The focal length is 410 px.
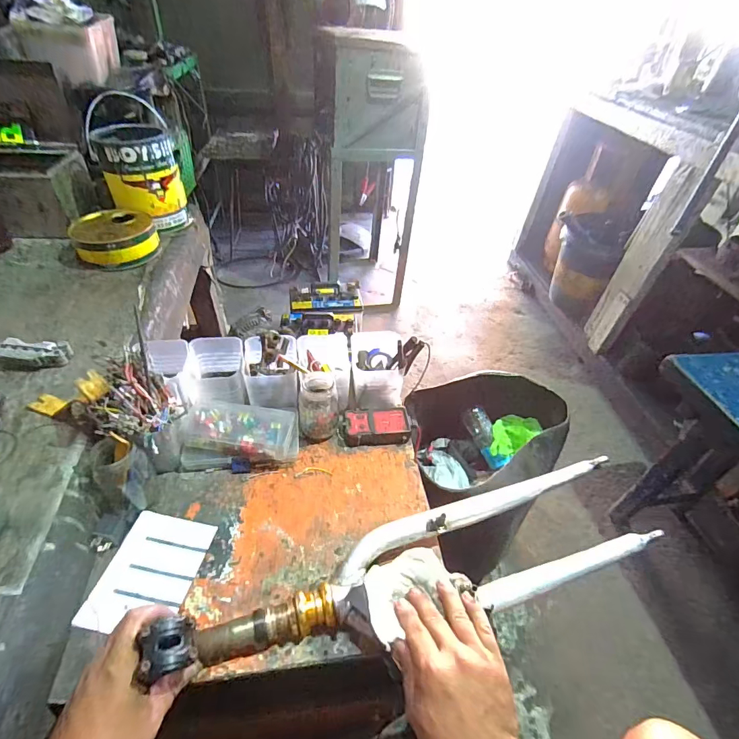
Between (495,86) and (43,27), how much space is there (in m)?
1.855

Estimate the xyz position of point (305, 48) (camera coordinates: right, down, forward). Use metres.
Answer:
(-0.297, -1.485, 1.908)

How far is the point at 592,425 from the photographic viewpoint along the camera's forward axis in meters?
1.419

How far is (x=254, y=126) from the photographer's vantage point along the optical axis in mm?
2142

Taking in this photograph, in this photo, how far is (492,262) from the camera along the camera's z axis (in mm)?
2257

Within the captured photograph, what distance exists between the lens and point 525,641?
903 mm

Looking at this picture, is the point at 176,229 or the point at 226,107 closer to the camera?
the point at 176,229

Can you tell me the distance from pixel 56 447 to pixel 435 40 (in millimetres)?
2362

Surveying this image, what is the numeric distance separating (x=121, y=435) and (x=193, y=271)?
2.059 feet

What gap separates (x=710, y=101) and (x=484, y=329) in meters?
1.060

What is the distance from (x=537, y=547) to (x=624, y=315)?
2.927 feet

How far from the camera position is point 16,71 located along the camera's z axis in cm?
93.7

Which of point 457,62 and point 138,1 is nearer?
point 138,1

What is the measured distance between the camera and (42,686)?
415 millimetres

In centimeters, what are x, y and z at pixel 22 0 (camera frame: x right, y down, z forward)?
(-87.3, -92.9, 103.7)

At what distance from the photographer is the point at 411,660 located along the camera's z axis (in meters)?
0.407

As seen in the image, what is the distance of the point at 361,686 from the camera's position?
31.17 inches

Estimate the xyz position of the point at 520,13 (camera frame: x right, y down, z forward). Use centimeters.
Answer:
(71.4, -168.3, 194.5)

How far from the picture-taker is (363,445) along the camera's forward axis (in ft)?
2.199

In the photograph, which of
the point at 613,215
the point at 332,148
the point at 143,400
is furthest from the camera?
the point at 613,215

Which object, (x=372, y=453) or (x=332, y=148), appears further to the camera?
(x=332, y=148)

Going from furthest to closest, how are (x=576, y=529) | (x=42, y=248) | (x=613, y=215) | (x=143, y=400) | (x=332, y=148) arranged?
(x=613, y=215) → (x=332, y=148) → (x=576, y=529) → (x=42, y=248) → (x=143, y=400)

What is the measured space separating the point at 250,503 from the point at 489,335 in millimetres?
1369
